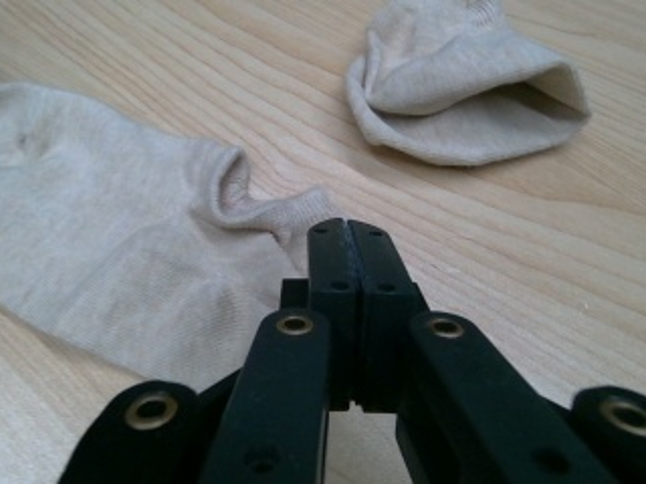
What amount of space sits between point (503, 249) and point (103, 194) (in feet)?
0.43

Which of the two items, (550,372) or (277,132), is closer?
(550,372)

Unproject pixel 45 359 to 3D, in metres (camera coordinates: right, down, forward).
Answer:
(-0.078, 0.033, 0.120)

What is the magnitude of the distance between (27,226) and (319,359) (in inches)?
4.27

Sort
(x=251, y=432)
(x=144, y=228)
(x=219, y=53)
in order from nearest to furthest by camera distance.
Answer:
1. (x=251, y=432)
2. (x=144, y=228)
3. (x=219, y=53)

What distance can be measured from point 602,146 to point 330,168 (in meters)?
0.11

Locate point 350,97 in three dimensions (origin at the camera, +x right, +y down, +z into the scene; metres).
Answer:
(0.010, -0.053, 0.161)

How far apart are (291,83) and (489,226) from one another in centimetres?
10.0

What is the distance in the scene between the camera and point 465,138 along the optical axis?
0.541ft

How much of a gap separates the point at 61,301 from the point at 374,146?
0.389 feet

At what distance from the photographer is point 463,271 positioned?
0.14 metres

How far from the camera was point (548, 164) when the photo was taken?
173mm

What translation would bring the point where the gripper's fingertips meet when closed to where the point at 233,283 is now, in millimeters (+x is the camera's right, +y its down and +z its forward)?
(-29, 5, 3)

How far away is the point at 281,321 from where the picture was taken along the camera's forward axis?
0.07 meters

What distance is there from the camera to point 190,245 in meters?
0.12

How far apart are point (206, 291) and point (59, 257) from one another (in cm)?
4.5

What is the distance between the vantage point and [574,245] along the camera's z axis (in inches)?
6.07

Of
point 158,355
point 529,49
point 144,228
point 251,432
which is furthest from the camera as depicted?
point 529,49

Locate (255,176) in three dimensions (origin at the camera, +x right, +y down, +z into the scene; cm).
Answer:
(-2.5, -2.4, 15.9)

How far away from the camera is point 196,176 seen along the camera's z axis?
142mm

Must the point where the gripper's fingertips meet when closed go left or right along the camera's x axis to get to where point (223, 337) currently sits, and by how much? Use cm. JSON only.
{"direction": "left", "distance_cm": 2.9}

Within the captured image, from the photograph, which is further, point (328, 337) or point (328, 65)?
point (328, 65)

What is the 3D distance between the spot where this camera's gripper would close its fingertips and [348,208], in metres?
0.05

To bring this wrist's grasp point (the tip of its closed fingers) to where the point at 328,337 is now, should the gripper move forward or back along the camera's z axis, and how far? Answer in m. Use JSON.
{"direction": "back", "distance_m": 0.045}

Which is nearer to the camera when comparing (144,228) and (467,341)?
(467,341)

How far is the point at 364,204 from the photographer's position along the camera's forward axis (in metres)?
0.16

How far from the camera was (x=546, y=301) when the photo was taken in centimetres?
14.2
